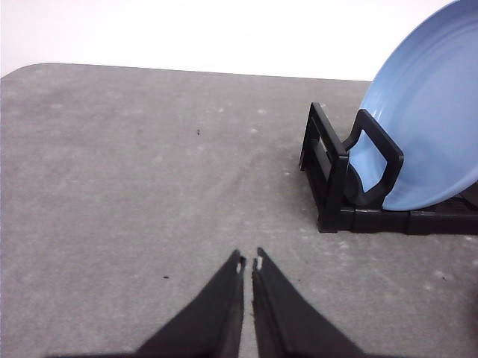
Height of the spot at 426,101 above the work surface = 98 millimeters.
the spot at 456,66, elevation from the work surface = 135 millimeters.
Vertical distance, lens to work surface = 206 millimeters.
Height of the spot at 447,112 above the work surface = 100 millimeters.
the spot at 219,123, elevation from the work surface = 0 millimeters.
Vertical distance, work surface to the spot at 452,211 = 23 millimeters.
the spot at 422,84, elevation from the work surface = 108 millimeters.
